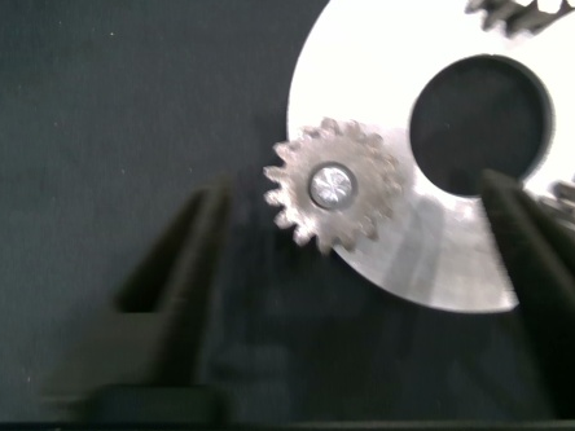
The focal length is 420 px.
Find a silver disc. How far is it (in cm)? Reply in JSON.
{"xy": [394, 31], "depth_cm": 14.6}
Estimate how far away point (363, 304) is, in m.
0.172
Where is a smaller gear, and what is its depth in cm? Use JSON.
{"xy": [337, 176], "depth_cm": 14.0}
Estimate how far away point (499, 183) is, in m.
0.114
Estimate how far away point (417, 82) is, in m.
0.150
